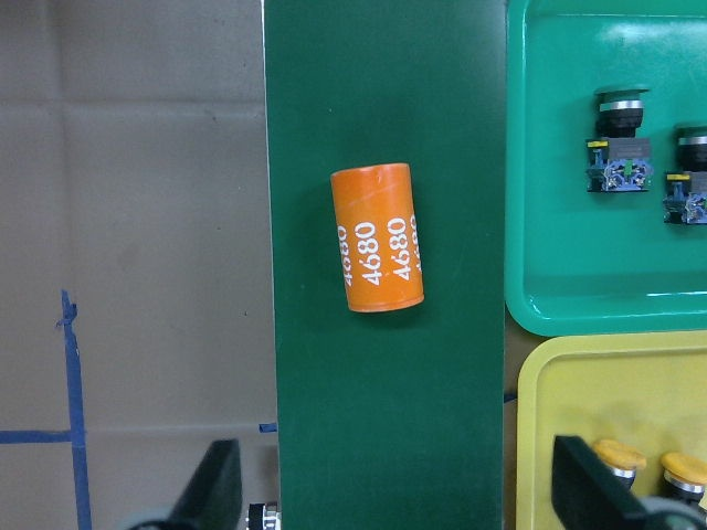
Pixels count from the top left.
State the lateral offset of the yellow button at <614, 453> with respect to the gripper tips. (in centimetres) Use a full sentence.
In the left-right direction, the yellow button at <614, 453> is displaced from the claw by 19.0 centimetres right.
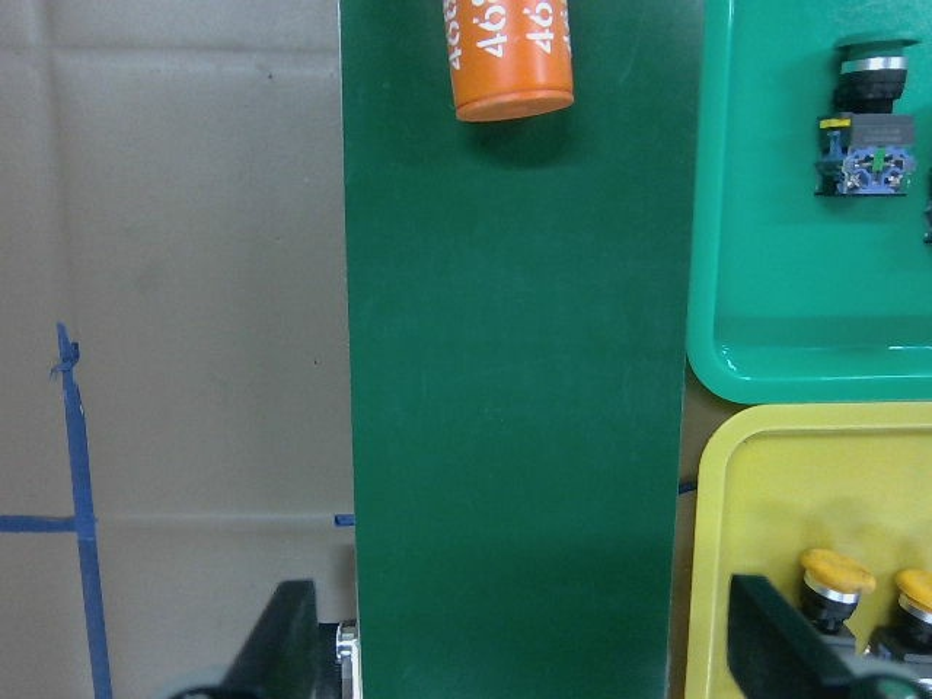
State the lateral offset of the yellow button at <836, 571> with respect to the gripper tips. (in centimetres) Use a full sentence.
In the left-right direction, the yellow button at <836, 571> is displaced from the claw by 19.1 centimetres right.
